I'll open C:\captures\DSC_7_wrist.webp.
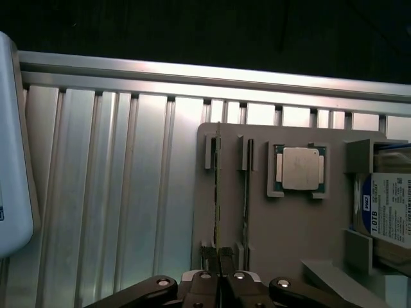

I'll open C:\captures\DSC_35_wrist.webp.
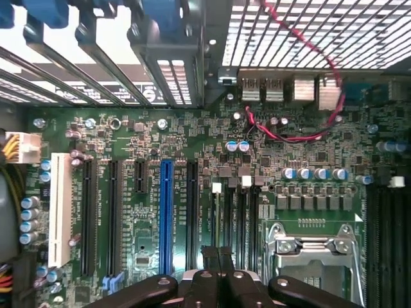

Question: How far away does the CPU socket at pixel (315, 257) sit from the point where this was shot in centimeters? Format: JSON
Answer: {"answer_cm": 19.4}

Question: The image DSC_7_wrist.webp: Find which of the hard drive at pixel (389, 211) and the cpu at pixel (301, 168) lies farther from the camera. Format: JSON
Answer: {"answer": "cpu"}

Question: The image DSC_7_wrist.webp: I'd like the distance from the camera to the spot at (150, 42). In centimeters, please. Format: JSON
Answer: {"answer_cm": 112.8}

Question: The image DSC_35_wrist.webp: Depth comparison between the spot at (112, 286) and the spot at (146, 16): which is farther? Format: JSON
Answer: {"answer": "spot at (112, 286)"}

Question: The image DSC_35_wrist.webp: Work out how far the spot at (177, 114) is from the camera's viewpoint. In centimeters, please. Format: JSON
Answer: {"answer_cm": 20.5}

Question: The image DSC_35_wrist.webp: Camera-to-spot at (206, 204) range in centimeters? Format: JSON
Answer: {"answer_cm": 20.2}

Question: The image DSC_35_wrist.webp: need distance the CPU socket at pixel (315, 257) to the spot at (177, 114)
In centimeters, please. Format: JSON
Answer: {"answer_cm": 15.6}

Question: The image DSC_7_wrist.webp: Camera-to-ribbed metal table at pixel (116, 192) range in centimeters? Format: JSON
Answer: {"answer_cm": 26.9}

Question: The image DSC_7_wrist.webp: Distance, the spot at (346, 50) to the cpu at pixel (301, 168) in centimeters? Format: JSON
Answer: {"answer_cm": 119.3}

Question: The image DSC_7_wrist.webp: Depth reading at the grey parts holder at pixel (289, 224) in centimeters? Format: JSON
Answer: {"answer_cm": 26.5}

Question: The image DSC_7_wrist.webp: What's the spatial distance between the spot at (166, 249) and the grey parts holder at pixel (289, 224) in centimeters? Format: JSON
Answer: {"answer_cm": 13.2}

